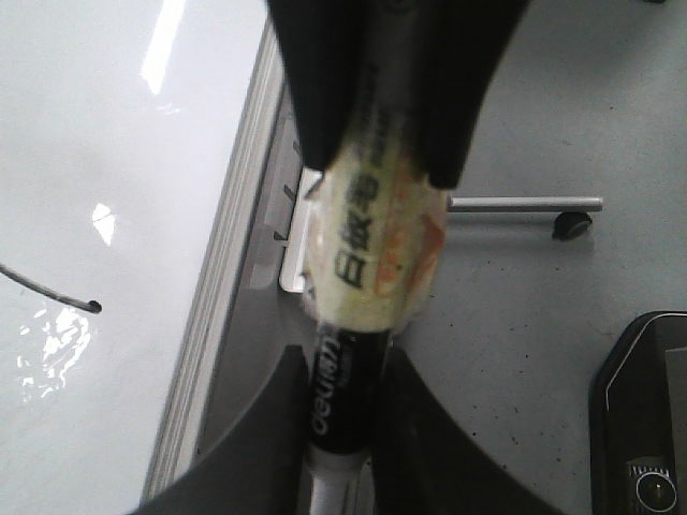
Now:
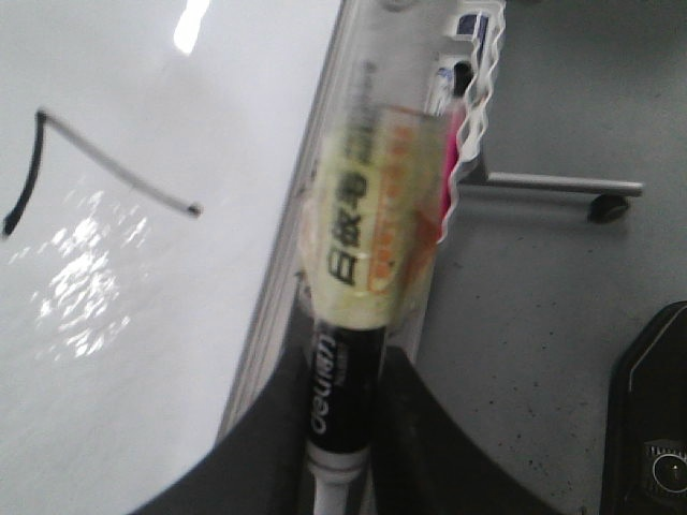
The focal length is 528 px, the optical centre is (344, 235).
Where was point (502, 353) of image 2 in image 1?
[481, 379]
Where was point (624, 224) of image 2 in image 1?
[588, 240]
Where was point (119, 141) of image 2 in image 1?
[2, 245]
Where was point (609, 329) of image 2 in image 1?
[583, 347]
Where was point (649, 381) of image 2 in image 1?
[626, 399]
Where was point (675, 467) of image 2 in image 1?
[658, 486]
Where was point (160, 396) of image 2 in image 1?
out of view
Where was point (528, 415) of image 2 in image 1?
[511, 442]
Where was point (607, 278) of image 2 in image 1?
[576, 295]
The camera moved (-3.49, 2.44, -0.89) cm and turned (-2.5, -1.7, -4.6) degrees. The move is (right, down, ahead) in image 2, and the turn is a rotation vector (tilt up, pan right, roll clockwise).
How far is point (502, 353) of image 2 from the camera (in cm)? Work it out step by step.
Match in image 1: (481, 379)
Lens distortion: small
With the camera's turn undone = (481, 379) rotated by (2.5, 1.7, 4.6) degrees = (485, 367)
Disparity in x = 485 − 502 = -17 px
Pixels from centre = 485 − 344 = 141 px
Depth = (focal length × move right − pixels from centre × move ahead) / disparity = (528 × (-3.49) − 141 × (-0.89)) / (-17) = (-1842.72 − (-125.49)) / (-17) = -1717.23 / (-17) = 101.0 cm
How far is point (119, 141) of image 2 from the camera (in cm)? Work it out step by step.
Match in image 1: (2, 245)
Lens distortion: small
With the camera's turn undone = (2, 245) rotated by (2.5, 1.7, 4.6) degrees = (25, 196)
Disparity in x = 25 − 119 = -94 px
Pixels from centre = 25 − 344 = -319 px
Depth = (focal length × move right − pixels from centre × move ahead) / disparity = (528 × (-3.49) − (-319) × (-0.89)) / (-94) = (-1842.72 − 283.91) / (-94) = -2126.63 / (-94) = 22.6 cm
